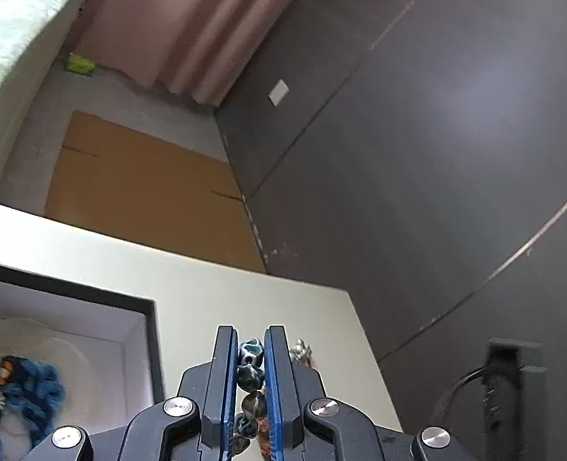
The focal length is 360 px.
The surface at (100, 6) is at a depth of 43.8 inches.
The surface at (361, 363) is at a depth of 14.9 inches.
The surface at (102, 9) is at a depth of 44.3 inches.
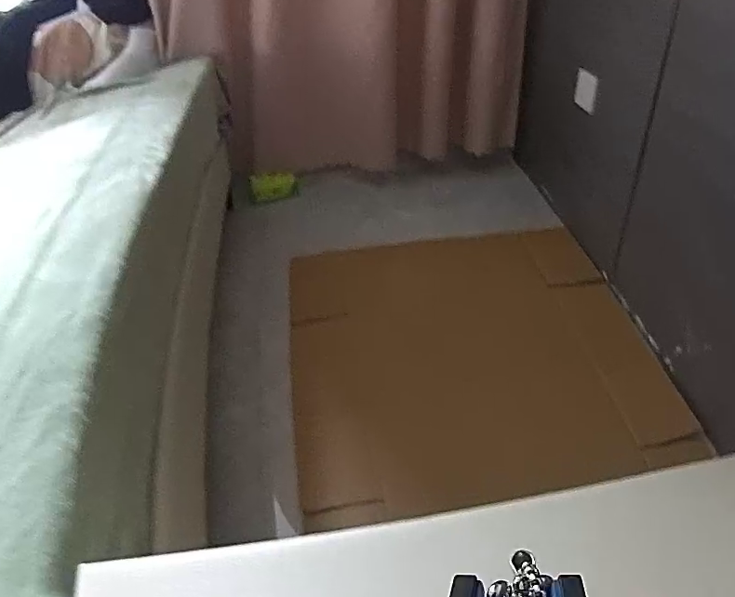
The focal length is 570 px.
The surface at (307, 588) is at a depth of 10.9 inches.
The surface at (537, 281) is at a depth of 46.8 inches.
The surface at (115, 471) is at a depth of 17.9 inches.
